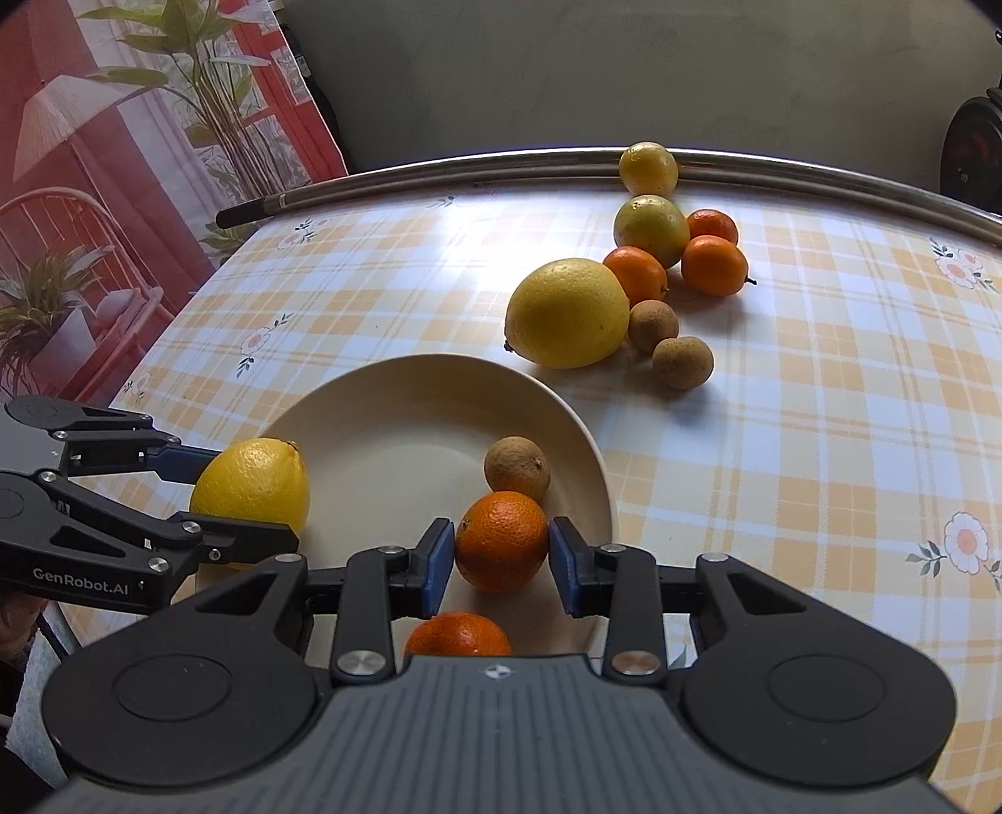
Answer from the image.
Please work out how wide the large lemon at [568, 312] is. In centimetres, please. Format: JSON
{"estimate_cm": 5.8}
